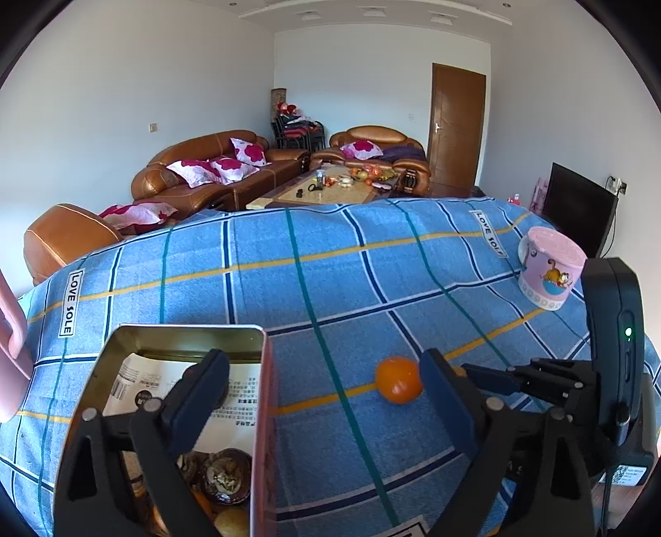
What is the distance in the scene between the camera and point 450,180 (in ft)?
11.49

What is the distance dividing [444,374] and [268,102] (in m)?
4.47

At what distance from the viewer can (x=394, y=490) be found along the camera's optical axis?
11.7 centimetres

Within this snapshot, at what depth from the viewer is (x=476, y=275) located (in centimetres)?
29.9

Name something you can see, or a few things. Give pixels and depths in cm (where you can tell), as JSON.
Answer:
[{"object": "pink cup", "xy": [550, 269]}, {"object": "open tin", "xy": [186, 329], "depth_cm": 17.4}, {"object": "blue checked cloth", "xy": [331, 269], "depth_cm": 28.2}, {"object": "orange", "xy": [399, 380], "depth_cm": 16.1}]

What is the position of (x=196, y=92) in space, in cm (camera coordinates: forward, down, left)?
(201.1, -218.3, 145.3)

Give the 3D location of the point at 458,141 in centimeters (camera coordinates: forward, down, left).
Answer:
(310.7, -221.9, -213.1)

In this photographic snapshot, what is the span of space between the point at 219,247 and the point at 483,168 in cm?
431.7

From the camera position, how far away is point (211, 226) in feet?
0.93

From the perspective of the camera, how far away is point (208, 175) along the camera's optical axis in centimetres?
183.5

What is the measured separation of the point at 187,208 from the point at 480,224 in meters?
1.75

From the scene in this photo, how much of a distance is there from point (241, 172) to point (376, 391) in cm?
242.3

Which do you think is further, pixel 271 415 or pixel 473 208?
pixel 473 208

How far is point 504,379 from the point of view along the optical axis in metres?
0.14

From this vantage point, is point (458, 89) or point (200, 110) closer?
point (200, 110)

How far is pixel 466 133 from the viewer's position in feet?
9.76

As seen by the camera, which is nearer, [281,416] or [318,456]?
[318,456]

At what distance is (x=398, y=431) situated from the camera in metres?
0.15
